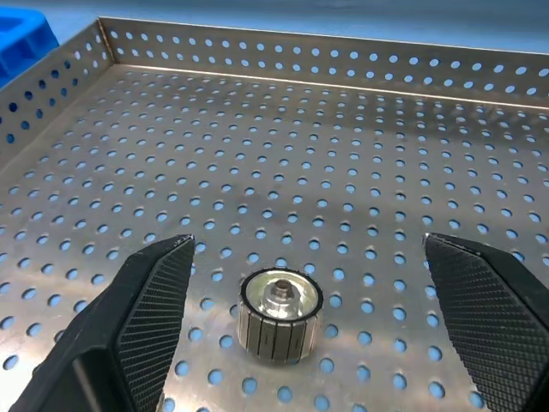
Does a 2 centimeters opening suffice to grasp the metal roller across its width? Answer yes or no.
No

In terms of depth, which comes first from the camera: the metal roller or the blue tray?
The metal roller

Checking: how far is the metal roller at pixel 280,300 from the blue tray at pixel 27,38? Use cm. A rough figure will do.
28 centimeters

